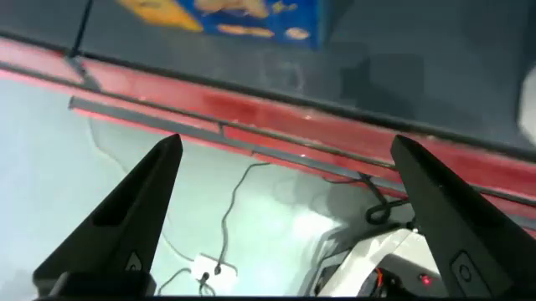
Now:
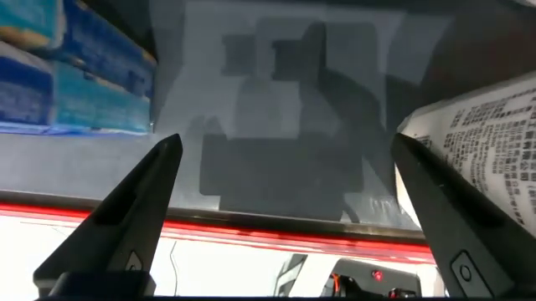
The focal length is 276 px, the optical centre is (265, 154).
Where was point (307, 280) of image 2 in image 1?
[351, 268]
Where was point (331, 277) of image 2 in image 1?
[374, 271]
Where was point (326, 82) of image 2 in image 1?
[470, 25]
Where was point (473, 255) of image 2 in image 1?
on the gripper
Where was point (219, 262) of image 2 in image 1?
[265, 237]
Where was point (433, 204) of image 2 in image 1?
on the gripper
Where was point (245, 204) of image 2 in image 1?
[388, 109]
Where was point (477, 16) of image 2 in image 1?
out of view
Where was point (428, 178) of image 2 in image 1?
on the gripper
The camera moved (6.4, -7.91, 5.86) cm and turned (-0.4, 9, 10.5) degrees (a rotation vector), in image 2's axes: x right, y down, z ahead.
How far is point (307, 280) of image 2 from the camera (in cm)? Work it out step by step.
Same point in image 1: (351, 268)
Lens distortion: small
Without the rotation = (351, 268) rotated by (0.4, -9, -10.5) degrees = (323, 248)
Parallax in y = 248 - 280 = -32 px
Pixels from centre = 248 - 154 = 94 px
Depth = (focal length * move down - pixels from centre * move ahead) / parallax = (276 * (-7.91) - 94 * 5.86) / (-32) = (-2183.16 - 550.84) / (-32) = -2734 / (-32) = 85.4 cm
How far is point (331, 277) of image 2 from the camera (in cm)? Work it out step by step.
Same point in image 1: (374, 271)
Lens distortion: small
Without the rotation = (374, 271) rotated by (0.4, -9, -10.5) degrees = (344, 246)
Parallax in y = 246 - 277 = -31 px
Pixels from centre = 246 - 154 = 92 px
Depth = (focal length * move down - pixels from centre * move ahead) / parallax = (276 * (-7.91) - 92 * 5.86) / (-31) = (-2183.16 - 539.12) / (-31) = -2722.28 / (-31) = 87.8 cm
